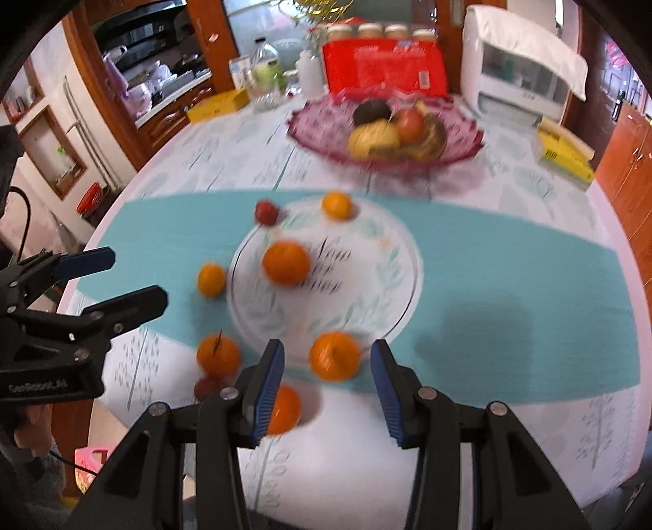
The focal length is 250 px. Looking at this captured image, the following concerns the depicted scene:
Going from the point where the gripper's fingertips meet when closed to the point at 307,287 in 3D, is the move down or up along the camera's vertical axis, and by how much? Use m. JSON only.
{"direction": "up", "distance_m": 0.030}

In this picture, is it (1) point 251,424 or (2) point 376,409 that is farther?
(2) point 376,409

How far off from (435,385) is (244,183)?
360mm

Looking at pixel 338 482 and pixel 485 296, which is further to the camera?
pixel 485 296

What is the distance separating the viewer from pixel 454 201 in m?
0.276

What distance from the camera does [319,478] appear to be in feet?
0.509

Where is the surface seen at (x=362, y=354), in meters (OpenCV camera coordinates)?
(0.031, 0.063, 0.205)

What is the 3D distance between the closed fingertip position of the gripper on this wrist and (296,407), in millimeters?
70

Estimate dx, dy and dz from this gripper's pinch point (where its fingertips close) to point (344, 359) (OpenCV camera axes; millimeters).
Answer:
(12, 20, 45)

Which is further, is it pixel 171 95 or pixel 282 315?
pixel 171 95

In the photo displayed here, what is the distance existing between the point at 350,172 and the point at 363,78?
299 mm

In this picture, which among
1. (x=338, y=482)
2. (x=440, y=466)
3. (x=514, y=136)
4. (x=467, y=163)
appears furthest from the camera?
(x=514, y=136)

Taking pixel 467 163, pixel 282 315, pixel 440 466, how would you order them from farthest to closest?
1. pixel 467 163
2. pixel 282 315
3. pixel 440 466

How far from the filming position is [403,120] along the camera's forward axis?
293 mm

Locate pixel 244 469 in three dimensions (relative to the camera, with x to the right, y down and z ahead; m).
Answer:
(-0.072, 0.165, 0.162)

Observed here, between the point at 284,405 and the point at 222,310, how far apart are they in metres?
0.127

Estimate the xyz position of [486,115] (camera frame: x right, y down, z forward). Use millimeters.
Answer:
(361, -375, 384)

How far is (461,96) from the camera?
1.528ft

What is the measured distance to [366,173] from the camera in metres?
0.318

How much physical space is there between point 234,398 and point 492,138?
554mm

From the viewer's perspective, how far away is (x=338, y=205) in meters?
0.259

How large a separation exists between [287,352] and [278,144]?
1.175ft

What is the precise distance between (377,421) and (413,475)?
6.0 centimetres

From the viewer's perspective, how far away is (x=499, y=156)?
0.320 meters

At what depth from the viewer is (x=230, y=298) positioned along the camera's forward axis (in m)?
0.248

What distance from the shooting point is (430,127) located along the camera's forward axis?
0.269m

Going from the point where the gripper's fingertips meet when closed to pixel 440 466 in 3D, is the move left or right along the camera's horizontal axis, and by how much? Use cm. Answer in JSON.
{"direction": "right", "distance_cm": 2.7}
